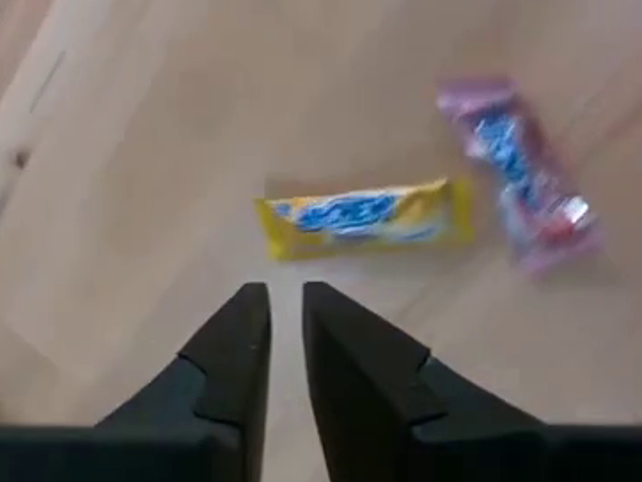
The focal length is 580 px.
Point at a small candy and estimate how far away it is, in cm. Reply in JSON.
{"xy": [410, 215], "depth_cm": 17.0}
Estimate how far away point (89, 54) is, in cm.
18.9
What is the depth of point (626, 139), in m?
0.149
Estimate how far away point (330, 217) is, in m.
0.177
